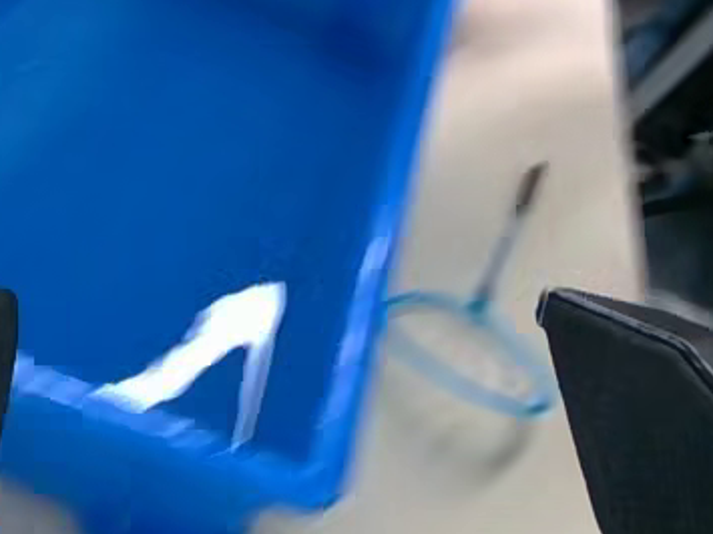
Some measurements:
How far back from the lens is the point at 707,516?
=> It's 70 millimetres away.
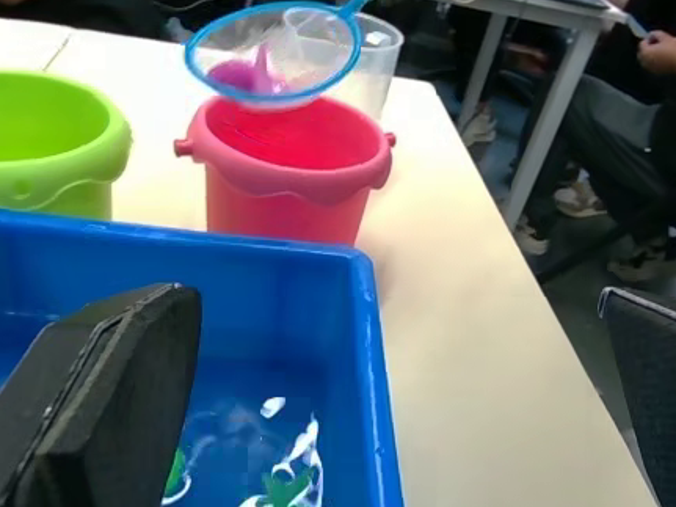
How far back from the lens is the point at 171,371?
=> It's 83 millimetres away.
